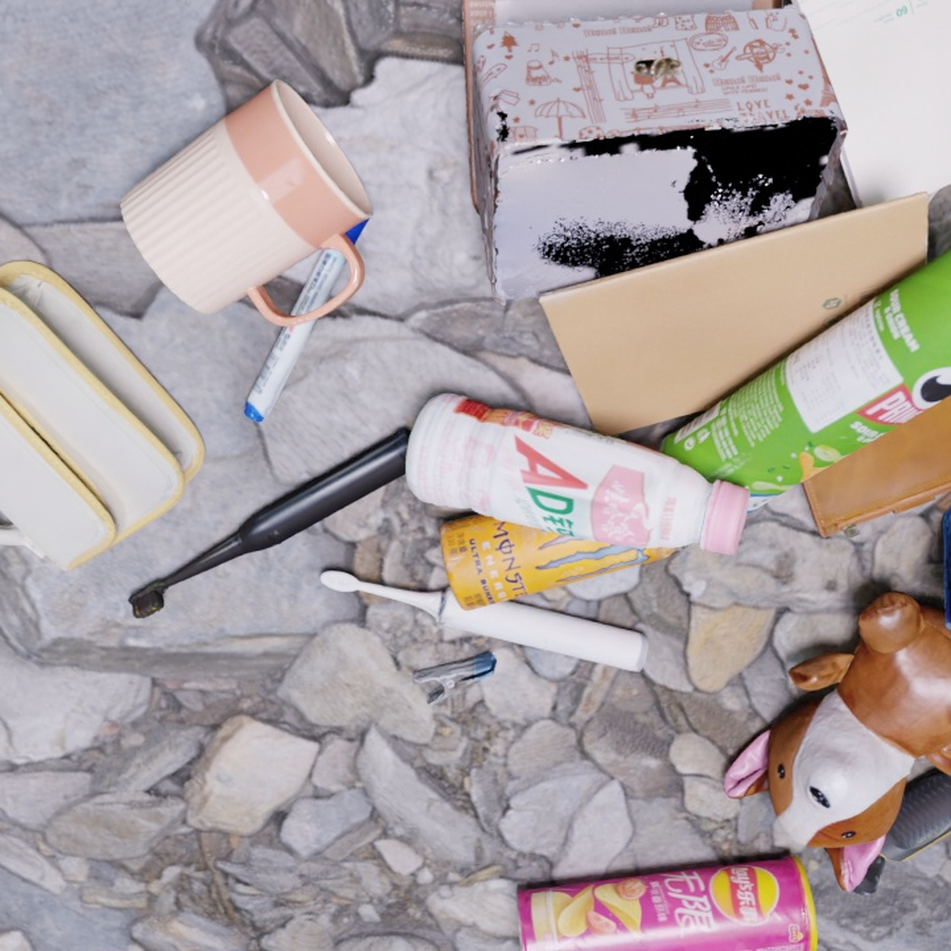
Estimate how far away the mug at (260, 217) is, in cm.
65.7
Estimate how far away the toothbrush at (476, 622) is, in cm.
79.6
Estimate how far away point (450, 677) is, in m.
0.802
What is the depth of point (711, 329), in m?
0.687
